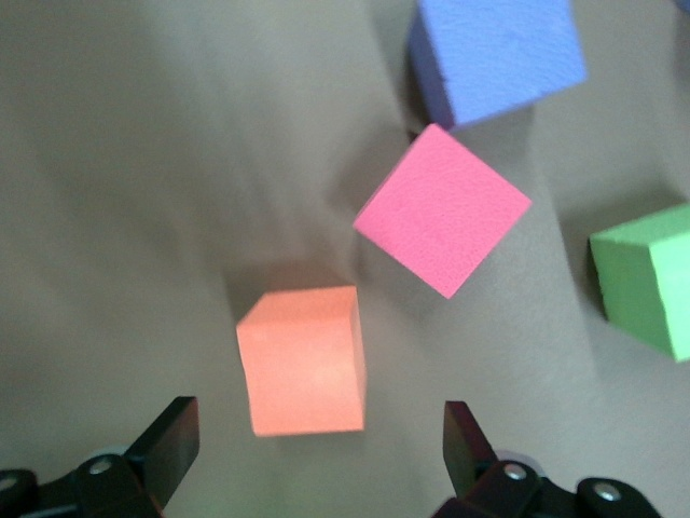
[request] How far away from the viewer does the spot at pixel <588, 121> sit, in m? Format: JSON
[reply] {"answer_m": 0.236}
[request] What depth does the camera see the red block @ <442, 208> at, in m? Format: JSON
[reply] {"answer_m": 0.192}
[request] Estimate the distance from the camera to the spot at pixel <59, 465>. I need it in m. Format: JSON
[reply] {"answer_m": 0.293}
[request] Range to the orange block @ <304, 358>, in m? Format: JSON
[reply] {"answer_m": 0.198}
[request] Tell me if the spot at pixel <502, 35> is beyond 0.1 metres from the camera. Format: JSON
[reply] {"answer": true}
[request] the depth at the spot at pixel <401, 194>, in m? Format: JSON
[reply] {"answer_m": 0.192}
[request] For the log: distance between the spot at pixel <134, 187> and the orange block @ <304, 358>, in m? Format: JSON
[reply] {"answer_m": 0.155}
